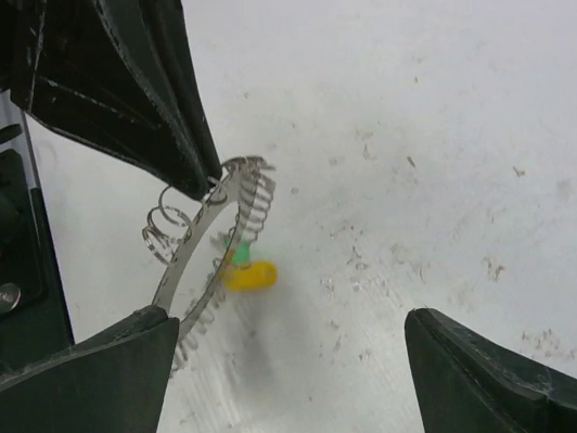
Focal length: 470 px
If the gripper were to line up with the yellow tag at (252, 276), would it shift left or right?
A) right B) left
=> B
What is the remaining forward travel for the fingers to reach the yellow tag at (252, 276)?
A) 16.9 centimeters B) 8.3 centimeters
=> A
